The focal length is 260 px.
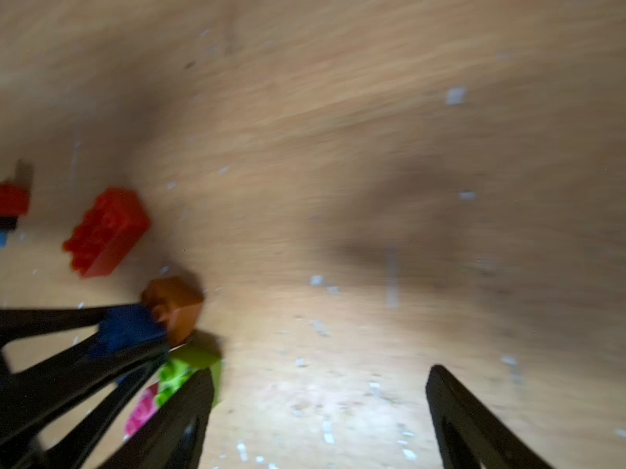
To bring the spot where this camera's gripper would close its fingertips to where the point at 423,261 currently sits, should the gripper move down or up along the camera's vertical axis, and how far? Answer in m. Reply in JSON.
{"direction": "up", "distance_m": 0.037}

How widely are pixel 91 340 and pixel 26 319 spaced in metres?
0.03

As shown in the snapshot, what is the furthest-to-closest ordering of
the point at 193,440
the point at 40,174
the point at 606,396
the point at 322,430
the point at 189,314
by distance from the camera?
the point at 40,174, the point at 189,314, the point at 322,430, the point at 606,396, the point at 193,440

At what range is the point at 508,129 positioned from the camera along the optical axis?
0.396ft

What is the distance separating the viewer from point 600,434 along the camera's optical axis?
109 mm

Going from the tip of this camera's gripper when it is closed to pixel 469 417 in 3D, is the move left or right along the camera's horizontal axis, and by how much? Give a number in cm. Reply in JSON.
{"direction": "right", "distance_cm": 4.3}

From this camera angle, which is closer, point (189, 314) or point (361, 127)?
point (361, 127)

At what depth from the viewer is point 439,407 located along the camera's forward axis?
0.298ft

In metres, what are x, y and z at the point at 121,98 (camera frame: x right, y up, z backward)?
(-0.153, 0.102, -0.208)

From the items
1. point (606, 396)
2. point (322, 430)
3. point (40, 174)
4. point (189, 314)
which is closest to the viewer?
point (606, 396)

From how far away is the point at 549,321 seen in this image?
0.12m

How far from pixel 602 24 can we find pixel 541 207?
0.244ft

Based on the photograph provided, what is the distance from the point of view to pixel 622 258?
10.7 centimetres

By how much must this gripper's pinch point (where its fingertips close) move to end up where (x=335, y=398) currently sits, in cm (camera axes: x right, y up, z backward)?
(1.3, -3.6, -5.2)

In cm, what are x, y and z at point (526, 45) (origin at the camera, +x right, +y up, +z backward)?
(9.6, 8.0, -11.8)

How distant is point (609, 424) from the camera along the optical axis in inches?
4.27

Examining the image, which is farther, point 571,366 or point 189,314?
point 189,314

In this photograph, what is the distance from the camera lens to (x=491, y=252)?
0.402ft

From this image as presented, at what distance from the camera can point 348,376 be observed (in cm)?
14.5

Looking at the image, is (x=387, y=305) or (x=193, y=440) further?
(x=387, y=305)

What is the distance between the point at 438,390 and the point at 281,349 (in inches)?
3.65

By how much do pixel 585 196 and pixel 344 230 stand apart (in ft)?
0.34

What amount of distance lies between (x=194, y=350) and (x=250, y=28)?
0.655 ft

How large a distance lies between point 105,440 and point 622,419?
32.6 cm

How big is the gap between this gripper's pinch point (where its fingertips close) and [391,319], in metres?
0.06

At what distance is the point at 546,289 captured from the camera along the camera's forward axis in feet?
0.38

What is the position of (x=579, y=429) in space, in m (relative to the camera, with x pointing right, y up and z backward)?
(0.112, -0.077, -0.112)
